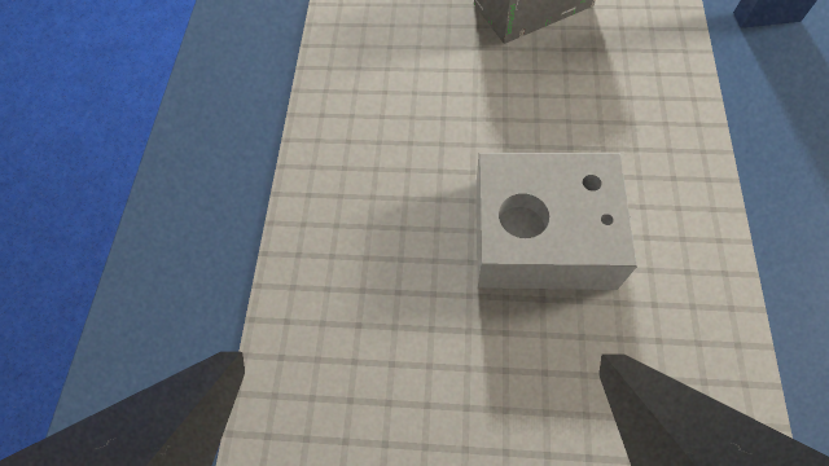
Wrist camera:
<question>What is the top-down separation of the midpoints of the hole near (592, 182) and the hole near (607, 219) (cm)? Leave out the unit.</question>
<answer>2.1</answer>
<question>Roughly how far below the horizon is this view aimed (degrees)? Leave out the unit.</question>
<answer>65</answer>
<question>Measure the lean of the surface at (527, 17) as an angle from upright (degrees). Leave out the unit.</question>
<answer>0</answer>
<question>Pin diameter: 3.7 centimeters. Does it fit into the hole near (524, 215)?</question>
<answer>No</answer>
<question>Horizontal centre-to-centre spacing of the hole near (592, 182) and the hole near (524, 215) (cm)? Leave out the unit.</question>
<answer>3.8</answer>
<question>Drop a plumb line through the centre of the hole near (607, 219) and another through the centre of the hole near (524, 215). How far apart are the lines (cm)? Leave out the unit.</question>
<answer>3.9</answer>
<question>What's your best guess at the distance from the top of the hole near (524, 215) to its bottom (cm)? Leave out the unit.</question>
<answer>1.4</answer>
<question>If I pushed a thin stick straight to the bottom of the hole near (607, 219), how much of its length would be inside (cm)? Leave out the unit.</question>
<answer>0.5</answer>
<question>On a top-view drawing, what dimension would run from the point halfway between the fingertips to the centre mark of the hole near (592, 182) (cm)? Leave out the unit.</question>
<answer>13.4</answer>
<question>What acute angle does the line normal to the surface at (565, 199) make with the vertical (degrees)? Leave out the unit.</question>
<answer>0</answer>
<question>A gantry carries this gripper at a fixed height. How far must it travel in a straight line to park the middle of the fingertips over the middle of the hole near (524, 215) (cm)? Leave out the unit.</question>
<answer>10.1</answer>
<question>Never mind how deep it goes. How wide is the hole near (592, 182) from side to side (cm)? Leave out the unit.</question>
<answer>0.9</answer>
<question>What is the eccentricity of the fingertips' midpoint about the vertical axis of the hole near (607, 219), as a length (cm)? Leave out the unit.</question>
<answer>12.1</answer>
